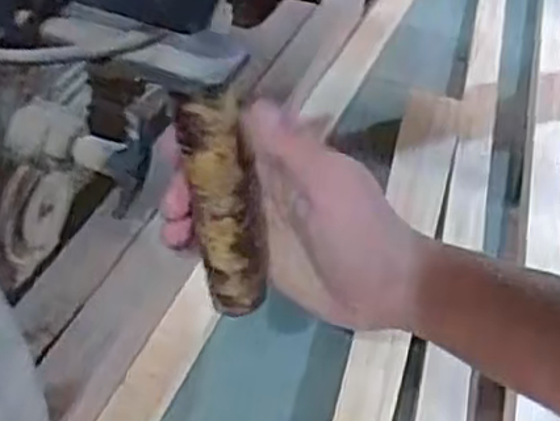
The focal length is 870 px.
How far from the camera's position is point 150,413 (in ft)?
1.847

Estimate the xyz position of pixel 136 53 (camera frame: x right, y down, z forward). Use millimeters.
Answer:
(-65, -71, 385)

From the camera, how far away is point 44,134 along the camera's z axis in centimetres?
44.7

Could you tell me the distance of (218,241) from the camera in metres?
0.438

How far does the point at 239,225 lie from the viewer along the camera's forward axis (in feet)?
1.416

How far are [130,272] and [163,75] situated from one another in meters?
0.210

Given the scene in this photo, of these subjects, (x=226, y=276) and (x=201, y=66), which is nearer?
(x=201, y=66)

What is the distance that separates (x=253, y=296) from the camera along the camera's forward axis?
45.8 cm

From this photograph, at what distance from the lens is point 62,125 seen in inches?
17.67

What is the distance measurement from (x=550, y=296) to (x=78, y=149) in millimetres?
250

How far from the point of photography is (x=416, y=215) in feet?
2.490

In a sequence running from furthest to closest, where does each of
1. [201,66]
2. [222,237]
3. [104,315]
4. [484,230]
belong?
[484,230]
[104,315]
[222,237]
[201,66]

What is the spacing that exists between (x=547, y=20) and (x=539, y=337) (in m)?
0.960

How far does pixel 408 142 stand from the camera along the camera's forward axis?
2.515 ft

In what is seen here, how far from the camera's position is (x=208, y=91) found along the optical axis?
0.386m

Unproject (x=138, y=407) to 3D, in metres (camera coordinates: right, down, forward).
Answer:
(-0.091, 0.126, 0.558)

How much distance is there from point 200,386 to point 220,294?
159 millimetres

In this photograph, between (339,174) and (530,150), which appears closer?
(339,174)

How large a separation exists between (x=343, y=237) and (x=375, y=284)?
31 millimetres

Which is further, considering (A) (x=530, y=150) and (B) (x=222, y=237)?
(A) (x=530, y=150)

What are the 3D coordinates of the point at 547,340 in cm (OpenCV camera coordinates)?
(12.8, 6.2, 42.1)

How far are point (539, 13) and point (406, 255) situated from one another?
0.947m

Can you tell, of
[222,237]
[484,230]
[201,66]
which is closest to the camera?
[201,66]
